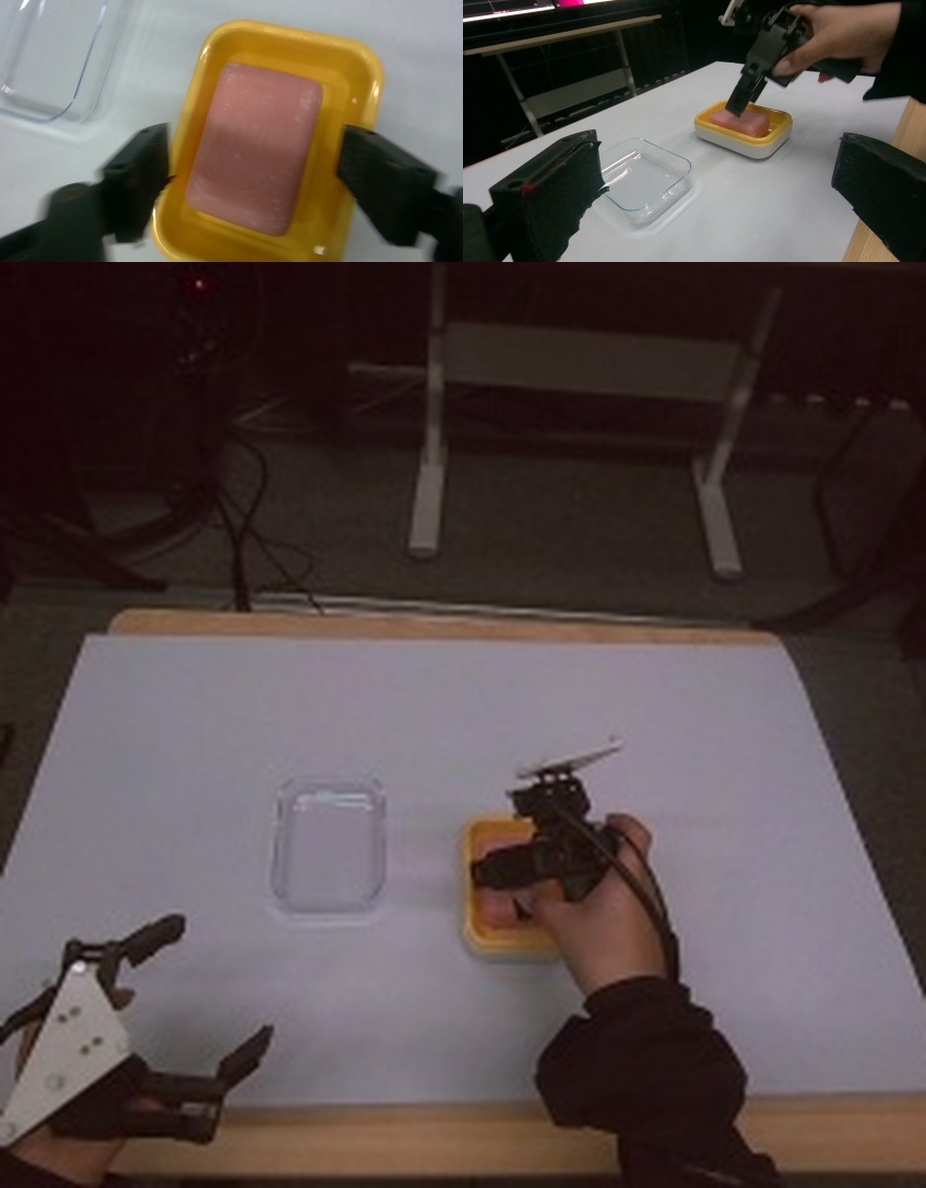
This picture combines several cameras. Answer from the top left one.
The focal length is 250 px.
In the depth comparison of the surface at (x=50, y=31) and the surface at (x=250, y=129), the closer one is the surface at (x=250, y=129).
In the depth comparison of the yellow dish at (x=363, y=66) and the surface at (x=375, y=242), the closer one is the yellow dish at (x=363, y=66).
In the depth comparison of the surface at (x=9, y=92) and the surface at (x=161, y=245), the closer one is the surface at (x=161, y=245).
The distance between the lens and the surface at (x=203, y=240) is thirteen centimetres.
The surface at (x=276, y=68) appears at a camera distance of fifteen centimetres.
